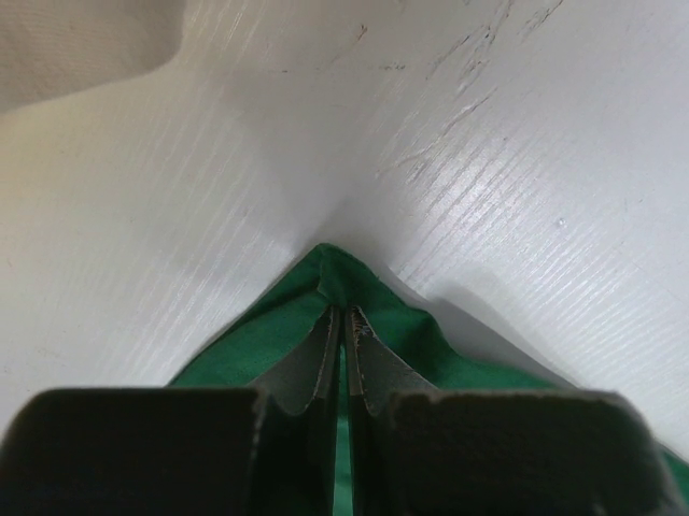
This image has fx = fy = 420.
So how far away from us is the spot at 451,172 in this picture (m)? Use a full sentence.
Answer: Seen from the camera, the spot at 451,172 lies at a depth of 0.138 metres.
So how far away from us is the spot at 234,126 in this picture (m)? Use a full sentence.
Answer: Seen from the camera, the spot at 234,126 lies at a depth of 0.135 metres.
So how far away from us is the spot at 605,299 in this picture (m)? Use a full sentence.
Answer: Seen from the camera, the spot at 605,299 lies at a depth of 0.157 metres.
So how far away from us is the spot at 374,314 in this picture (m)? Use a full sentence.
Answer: Seen from the camera, the spot at 374,314 lies at a depth of 0.161 metres.
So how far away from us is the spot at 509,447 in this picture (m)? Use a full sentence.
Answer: Seen from the camera, the spot at 509,447 lies at a depth of 0.031 metres.
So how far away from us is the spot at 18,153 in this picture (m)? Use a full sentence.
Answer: Seen from the camera, the spot at 18,153 lies at a depth of 0.142 metres.
